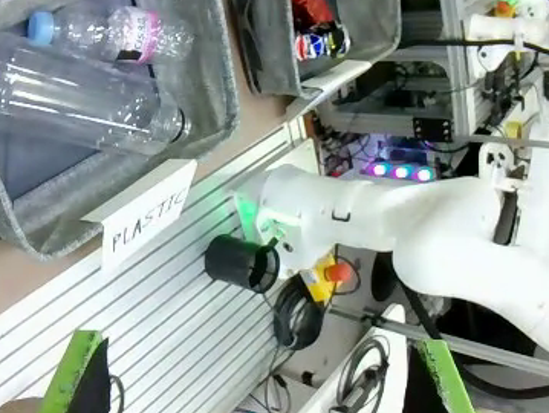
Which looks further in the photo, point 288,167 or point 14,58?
point 288,167

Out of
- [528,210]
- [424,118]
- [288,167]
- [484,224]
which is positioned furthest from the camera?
[424,118]

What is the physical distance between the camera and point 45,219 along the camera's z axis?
1.682 feet

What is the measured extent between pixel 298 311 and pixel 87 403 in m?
1.019

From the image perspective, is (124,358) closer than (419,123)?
Yes

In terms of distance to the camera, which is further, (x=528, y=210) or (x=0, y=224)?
(x=528, y=210)

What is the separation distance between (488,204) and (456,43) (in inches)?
42.52

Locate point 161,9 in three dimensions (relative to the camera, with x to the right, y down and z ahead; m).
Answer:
(-0.121, -0.216, 0.573)

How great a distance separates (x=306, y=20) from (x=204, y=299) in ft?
1.613

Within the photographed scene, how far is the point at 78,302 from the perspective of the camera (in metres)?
0.742

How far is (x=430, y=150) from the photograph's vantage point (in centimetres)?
206.1

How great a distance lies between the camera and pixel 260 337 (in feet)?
3.557

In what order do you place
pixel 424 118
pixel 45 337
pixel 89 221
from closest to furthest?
pixel 89 221
pixel 45 337
pixel 424 118

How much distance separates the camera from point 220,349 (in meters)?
0.996

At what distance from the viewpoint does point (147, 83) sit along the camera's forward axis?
0.595 meters

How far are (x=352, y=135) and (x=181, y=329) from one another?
5.428ft

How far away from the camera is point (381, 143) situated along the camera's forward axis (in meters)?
2.303

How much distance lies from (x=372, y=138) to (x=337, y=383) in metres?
1.421

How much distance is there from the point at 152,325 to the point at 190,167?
1.269ft

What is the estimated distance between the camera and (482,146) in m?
1.861

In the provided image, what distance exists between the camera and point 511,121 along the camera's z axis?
2134mm

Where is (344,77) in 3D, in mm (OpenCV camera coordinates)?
(101, -181, 763)

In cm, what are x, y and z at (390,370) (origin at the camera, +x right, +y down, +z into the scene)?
(29.5, 40.7, 132.5)
